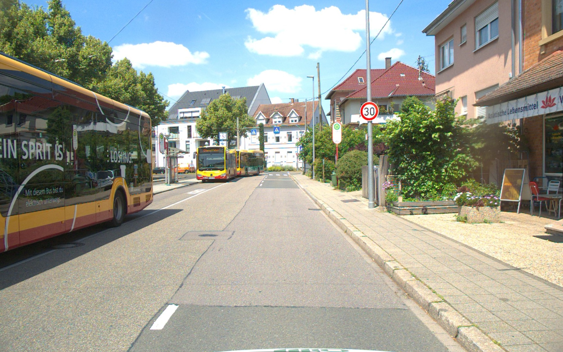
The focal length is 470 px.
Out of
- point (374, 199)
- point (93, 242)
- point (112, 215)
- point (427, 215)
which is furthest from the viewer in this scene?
point (374, 199)

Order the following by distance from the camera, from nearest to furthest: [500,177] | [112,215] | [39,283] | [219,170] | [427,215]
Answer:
1. [39,283]
2. [112,215]
3. [427,215]
4. [500,177]
5. [219,170]

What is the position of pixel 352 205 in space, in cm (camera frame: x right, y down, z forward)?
(235, 109, 1669)

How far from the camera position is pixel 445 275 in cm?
646

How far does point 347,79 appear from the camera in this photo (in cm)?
5212

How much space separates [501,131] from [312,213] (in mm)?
6422

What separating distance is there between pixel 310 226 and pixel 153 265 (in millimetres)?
5793

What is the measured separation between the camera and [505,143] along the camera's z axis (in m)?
14.2

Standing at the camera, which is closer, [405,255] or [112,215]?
[405,255]

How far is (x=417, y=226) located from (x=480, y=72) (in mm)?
9473

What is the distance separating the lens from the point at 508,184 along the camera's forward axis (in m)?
13.4

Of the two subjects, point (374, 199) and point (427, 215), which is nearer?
point (427, 215)

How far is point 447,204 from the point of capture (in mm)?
13498

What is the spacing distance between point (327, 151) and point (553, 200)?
1175 inches

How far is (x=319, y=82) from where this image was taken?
4371 cm

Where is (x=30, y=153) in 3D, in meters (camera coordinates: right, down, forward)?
(-4.34, -0.32, 8.04)

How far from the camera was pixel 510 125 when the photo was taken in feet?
50.5

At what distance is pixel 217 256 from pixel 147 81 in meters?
52.4

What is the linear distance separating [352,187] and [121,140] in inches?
489

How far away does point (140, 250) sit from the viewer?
29.2 feet

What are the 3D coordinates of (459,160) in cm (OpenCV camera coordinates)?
(526, -38, 1438)

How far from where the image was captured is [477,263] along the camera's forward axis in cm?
698

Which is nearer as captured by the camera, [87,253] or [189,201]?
[87,253]
